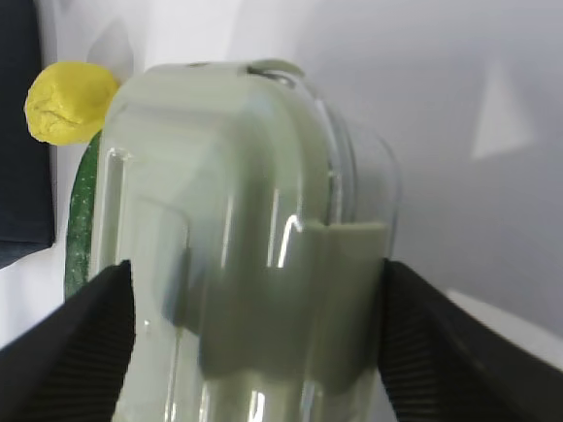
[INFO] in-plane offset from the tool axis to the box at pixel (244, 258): Left by 0.1cm; up by 1.6cm.
